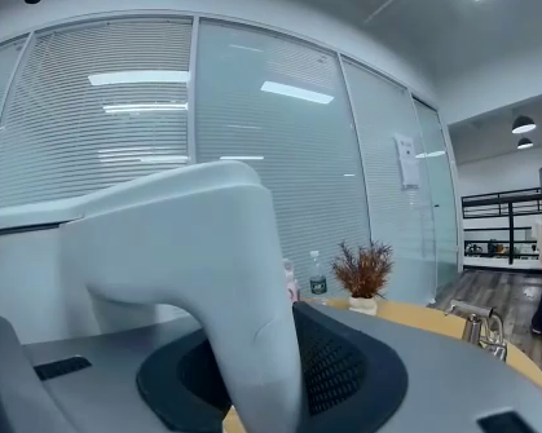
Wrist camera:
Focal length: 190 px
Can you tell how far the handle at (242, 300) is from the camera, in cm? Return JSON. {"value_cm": 6.4}
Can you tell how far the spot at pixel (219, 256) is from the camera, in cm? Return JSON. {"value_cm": 6.3}
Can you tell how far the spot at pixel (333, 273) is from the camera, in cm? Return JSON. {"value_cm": 108.6}
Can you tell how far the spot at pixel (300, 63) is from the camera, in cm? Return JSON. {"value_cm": 105.9}
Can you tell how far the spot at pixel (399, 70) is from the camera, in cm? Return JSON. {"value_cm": 154.5}
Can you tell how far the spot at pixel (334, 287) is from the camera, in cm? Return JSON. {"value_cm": 107.9}
